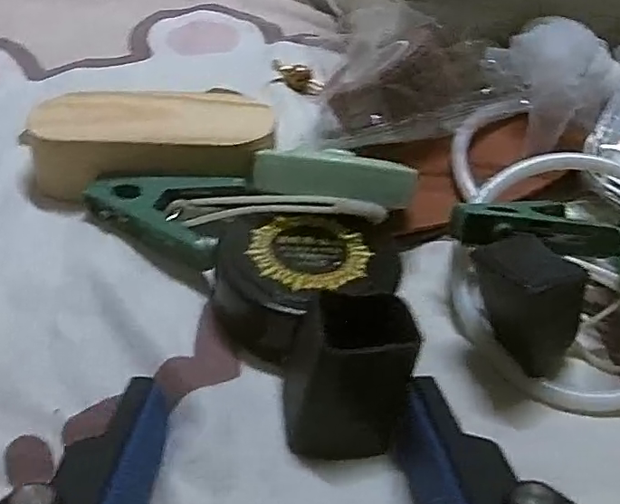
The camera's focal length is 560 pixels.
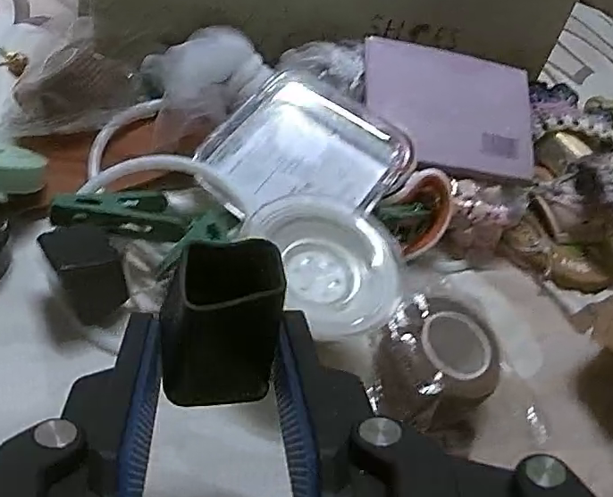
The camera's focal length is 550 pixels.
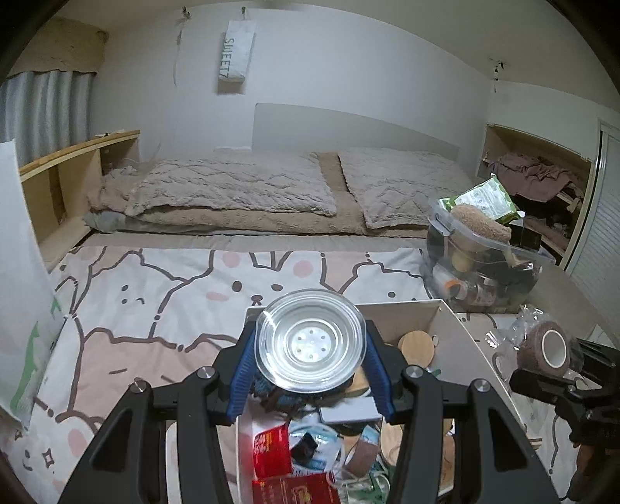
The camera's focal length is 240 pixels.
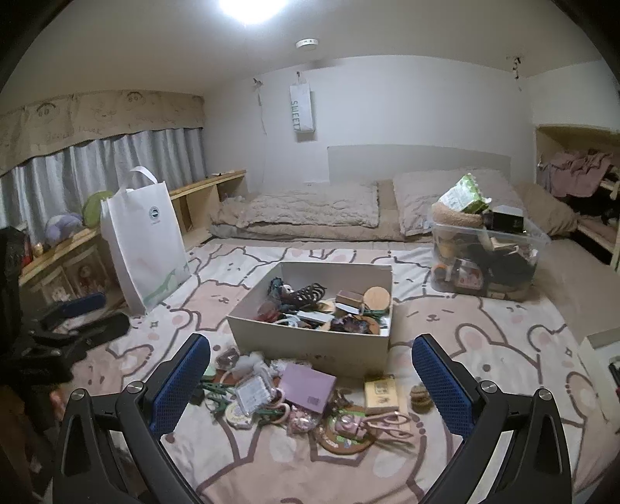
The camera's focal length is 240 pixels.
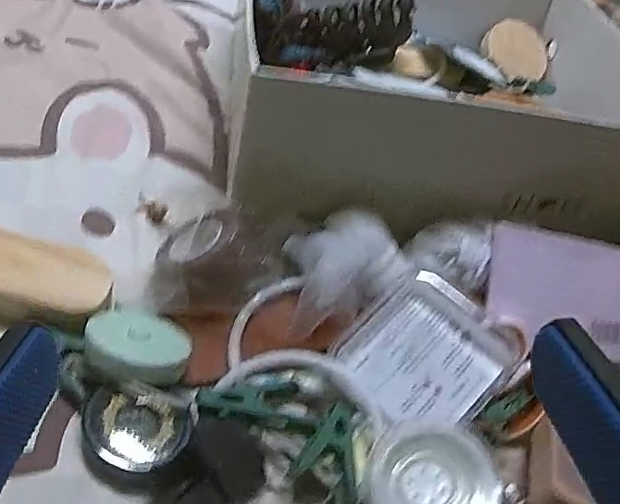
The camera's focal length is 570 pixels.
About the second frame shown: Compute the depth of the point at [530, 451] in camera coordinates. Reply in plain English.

Looks like 0.203 m.

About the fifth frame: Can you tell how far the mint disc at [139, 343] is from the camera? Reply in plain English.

It's about 0.245 m away.

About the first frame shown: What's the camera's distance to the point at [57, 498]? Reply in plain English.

It's about 0.075 m away.

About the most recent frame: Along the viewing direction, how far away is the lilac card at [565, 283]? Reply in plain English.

About 0.291 m from the camera.

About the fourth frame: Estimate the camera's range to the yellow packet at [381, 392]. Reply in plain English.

I'd estimate 0.346 m.

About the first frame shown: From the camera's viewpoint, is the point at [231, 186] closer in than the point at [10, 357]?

No.

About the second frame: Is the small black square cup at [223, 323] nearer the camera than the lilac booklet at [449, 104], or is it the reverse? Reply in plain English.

The small black square cup is in front.

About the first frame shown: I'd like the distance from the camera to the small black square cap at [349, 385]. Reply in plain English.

0.106 m from the camera.

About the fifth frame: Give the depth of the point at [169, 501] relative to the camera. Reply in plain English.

The depth is 0.217 m.

